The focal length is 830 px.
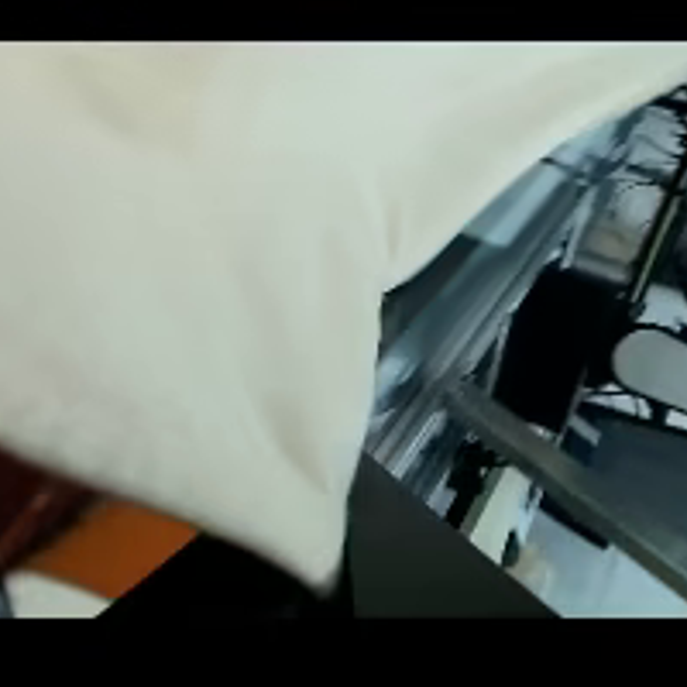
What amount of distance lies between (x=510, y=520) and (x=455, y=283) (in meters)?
0.75

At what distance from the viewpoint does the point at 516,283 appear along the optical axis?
0.70 m

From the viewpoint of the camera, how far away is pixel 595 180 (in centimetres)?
87.0

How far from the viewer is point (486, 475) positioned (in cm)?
84.5

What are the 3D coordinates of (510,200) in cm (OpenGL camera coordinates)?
(11.9, 10.2, -59.3)

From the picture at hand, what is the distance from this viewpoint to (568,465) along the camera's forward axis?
22.05 inches

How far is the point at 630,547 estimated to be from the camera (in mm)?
511

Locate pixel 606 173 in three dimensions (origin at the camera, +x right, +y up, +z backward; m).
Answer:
(0.290, 0.188, -0.915)

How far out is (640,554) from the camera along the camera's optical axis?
0.51m

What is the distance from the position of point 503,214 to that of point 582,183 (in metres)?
0.26

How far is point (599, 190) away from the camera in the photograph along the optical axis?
0.90m

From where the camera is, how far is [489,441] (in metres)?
0.57

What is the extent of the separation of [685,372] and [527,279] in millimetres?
149

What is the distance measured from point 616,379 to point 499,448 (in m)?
0.19

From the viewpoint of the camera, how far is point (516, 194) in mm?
602

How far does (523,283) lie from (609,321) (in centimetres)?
7.8

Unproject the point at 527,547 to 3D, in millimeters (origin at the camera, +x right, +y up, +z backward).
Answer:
(417, -464, -1881)

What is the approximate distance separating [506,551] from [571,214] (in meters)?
1.12
